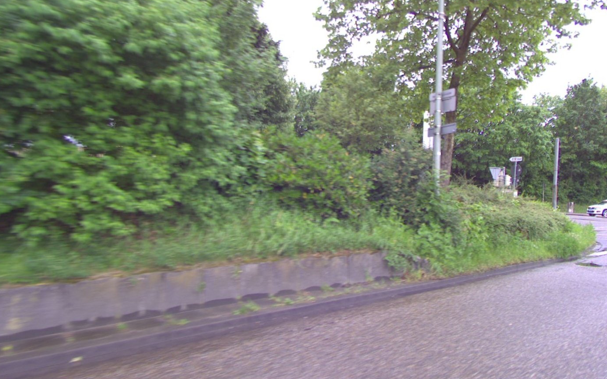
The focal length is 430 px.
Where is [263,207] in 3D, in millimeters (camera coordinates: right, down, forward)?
(-673, 294, 7266)

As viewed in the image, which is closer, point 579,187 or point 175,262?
point 175,262

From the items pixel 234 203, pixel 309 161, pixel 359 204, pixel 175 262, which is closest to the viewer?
pixel 175 262

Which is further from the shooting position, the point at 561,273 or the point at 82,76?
the point at 561,273

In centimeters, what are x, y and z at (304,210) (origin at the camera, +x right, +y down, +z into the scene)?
(1, 36, 751)

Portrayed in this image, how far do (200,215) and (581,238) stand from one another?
39.7ft

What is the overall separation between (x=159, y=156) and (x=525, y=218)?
9651 millimetres

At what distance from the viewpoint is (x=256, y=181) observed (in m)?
7.43

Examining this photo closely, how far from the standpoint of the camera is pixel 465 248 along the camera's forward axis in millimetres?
9314

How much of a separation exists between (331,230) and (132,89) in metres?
3.61

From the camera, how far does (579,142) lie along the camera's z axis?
162 ft

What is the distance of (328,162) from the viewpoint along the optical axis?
8.30m

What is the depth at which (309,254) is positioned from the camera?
6556mm

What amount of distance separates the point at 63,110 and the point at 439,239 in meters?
6.73

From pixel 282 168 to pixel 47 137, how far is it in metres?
3.74

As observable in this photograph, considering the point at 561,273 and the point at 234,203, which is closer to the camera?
the point at 234,203

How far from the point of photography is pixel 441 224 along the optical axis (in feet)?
29.1

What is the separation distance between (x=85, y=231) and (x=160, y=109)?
63.6 inches

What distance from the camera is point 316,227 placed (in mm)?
7091

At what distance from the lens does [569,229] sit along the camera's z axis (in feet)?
45.9

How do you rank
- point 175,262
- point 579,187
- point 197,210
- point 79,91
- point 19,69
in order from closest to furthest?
point 19,69
point 79,91
point 175,262
point 197,210
point 579,187

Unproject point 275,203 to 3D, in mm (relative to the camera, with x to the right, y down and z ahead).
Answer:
(-476, 228, 7566)

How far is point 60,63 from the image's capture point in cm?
454
